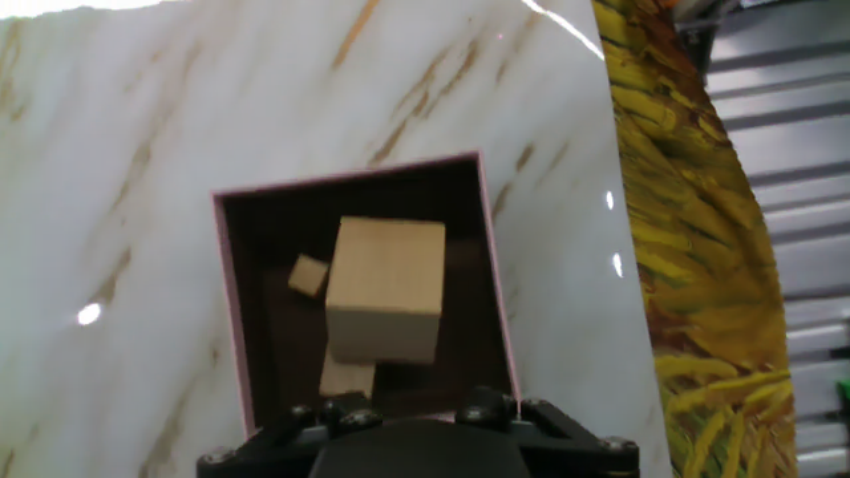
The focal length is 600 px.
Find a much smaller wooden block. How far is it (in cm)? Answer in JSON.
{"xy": [308, 274], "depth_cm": 36.3}
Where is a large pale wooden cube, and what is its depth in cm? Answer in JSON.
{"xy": [385, 288], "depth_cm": 31.0}
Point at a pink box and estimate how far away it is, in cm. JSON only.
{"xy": [494, 286], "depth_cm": 33.5}
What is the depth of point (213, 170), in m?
0.39
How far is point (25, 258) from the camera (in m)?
0.38
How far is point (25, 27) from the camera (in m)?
0.39
